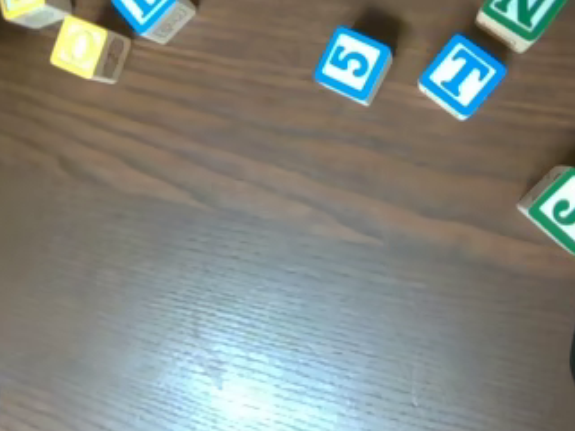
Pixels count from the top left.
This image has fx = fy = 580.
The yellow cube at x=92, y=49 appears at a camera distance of 13.0 in.
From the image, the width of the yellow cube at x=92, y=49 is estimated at 1.6 in.
